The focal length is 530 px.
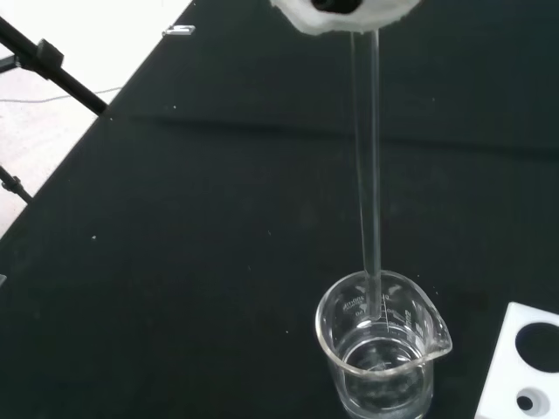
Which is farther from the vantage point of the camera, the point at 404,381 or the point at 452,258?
the point at 452,258

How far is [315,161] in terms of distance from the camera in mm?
538

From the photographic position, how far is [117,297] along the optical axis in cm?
47.6

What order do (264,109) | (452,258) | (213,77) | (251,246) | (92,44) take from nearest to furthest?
(452,258)
(251,246)
(264,109)
(213,77)
(92,44)

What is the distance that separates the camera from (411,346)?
364mm

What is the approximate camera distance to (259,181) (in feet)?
1.76

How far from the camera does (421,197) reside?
481 mm

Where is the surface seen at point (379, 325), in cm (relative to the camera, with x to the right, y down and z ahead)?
(6.6, 7.8, 36.4)

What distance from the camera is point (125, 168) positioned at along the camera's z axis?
0.59m

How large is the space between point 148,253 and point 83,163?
0.573 ft

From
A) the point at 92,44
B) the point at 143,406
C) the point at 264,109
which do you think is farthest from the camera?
the point at 92,44

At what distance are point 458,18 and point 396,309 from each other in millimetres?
445

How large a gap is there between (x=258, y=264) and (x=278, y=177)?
0.10m

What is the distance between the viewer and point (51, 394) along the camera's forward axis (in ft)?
1.40

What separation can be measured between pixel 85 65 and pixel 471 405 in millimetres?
2224

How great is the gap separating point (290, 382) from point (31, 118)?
184.8 centimetres

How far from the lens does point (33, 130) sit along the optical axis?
6.188 ft

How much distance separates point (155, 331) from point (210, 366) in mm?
62

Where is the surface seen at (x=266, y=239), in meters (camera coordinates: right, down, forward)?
(-0.014, 0.027, 0.485)

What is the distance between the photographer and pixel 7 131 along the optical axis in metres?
1.92

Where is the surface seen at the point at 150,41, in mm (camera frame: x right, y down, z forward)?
(-552, -711, 2257)

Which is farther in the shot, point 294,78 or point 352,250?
point 294,78

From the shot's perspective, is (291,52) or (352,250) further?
(291,52)
